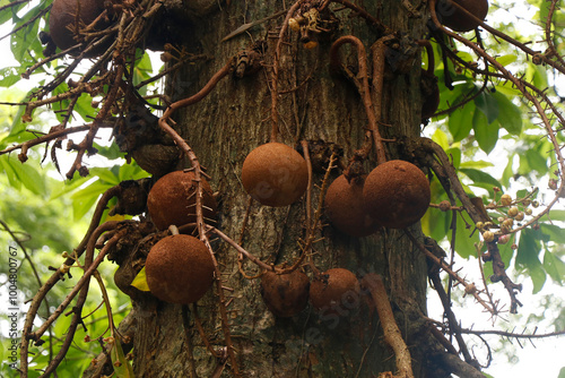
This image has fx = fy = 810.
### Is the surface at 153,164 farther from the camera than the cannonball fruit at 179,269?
Yes.

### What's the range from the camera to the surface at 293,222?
About 236.8 centimetres from the camera.

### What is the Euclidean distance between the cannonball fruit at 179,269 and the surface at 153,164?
It comes to 62.4 centimetres.

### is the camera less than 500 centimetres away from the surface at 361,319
Yes.

